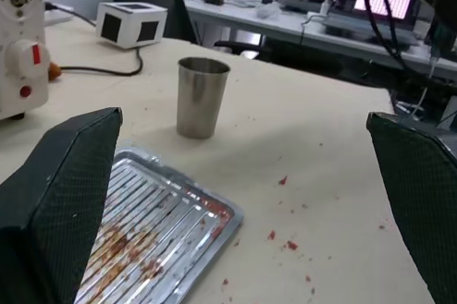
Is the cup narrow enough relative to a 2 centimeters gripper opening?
nope
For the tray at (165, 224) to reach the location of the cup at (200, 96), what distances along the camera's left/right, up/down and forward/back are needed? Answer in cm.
right by 2.2 centimeters, up by 10.3 centimeters and forward by 12.2 centimeters
